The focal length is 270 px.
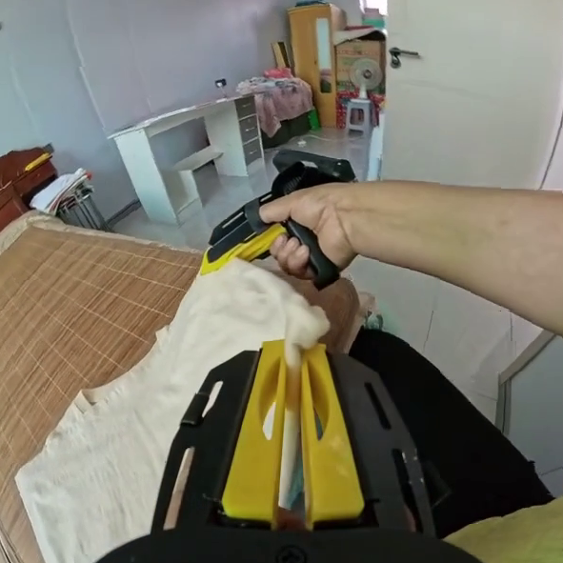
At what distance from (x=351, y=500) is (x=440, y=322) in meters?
1.837

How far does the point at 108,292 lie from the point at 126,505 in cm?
68.5

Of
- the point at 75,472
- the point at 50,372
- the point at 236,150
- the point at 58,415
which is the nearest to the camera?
the point at 75,472

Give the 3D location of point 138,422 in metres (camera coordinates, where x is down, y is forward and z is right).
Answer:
(0.263, 0.442, -0.292)

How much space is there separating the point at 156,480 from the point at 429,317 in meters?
1.722

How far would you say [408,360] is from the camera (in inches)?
17.46

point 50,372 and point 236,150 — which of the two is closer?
point 50,372

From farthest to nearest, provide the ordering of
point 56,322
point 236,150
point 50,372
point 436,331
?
point 236,150 > point 436,331 > point 56,322 > point 50,372

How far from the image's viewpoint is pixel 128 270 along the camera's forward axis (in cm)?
88.7

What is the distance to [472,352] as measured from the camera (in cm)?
136.8

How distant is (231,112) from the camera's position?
2.939 m

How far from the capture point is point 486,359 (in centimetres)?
131.5

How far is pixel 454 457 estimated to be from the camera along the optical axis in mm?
274

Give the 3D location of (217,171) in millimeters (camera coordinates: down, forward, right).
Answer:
(-1586, 3733, -894)

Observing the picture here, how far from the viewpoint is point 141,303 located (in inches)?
29.25

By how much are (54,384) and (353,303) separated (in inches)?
32.44

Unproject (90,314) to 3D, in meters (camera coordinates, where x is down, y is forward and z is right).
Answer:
(0.073, 0.745, -0.613)

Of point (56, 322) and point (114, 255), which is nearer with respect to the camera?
point (56, 322)

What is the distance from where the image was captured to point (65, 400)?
0.520 meters

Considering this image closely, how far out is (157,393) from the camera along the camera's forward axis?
1.594 feet

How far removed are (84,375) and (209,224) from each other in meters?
2.295

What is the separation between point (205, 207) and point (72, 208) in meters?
1.419

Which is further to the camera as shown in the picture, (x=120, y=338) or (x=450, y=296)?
(x=450, y=296)
